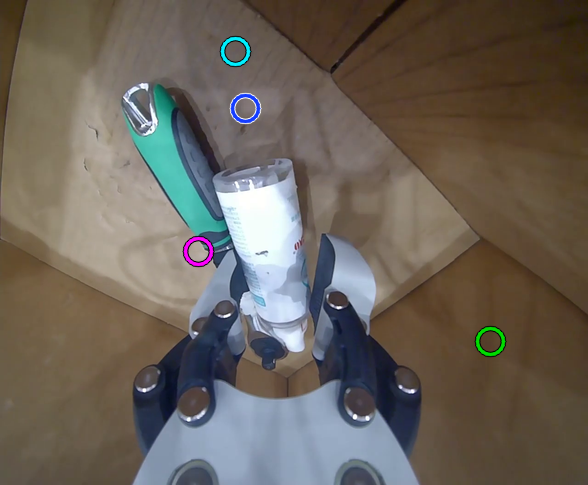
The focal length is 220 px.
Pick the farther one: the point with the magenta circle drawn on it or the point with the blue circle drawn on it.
the point with the magenta circle drawn on it
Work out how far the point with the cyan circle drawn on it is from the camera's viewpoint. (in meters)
0.101 m
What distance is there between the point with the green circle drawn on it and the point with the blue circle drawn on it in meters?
0.186 m
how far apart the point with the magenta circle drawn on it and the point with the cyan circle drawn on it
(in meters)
0.123 m
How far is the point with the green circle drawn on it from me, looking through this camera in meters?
0.118 m
